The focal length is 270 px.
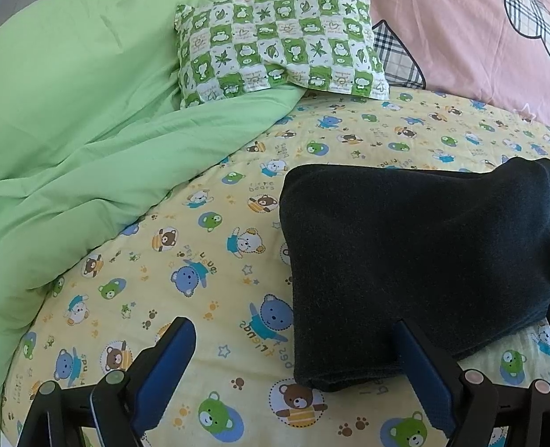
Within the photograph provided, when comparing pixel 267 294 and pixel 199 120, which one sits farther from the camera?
pixel 199 120

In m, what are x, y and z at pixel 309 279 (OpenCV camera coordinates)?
(0.018, 0.030, 0.143)

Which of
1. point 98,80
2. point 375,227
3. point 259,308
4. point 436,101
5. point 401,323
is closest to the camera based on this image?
point 401,323

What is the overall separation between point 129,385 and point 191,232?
0.654 feet

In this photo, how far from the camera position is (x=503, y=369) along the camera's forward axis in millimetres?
112

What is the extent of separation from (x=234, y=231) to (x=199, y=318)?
9.2cm

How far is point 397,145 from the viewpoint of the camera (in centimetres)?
31.7

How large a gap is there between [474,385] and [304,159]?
299 mm

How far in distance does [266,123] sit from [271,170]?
0.12 m

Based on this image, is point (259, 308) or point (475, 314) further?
point (259, 308)

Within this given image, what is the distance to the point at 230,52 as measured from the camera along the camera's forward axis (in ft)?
1.18

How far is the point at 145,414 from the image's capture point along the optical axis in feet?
0.20

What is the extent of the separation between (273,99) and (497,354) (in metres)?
0.43

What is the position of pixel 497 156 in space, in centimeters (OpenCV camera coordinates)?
(31.6, -10.5, 28.5)

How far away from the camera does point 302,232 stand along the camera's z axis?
0.17 m

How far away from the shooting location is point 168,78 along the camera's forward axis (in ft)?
1.35

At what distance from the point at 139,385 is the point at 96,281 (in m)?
0.20

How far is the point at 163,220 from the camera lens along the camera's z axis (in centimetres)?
27.8

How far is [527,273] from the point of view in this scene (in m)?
0.11

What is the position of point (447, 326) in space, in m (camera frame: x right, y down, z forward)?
(0.091, 0.053, 0.115)

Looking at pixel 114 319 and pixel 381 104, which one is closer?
pixel 114 319

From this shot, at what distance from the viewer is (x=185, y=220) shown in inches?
10.65

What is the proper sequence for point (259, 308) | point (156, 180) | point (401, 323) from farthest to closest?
point (156, 180) > point (259, 308) > point (401, 323)
